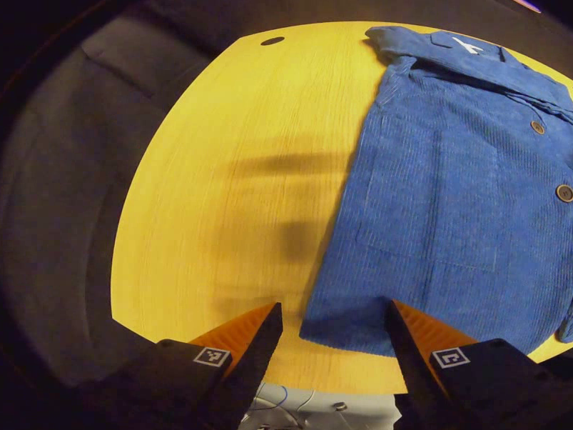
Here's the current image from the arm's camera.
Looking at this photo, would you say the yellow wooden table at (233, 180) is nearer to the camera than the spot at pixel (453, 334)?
no
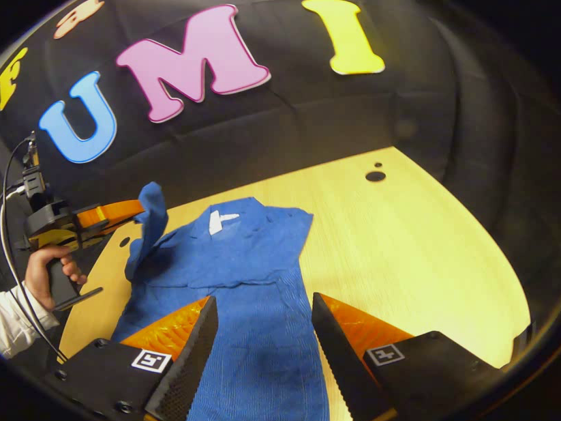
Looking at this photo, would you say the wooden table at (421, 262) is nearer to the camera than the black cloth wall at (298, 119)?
yes
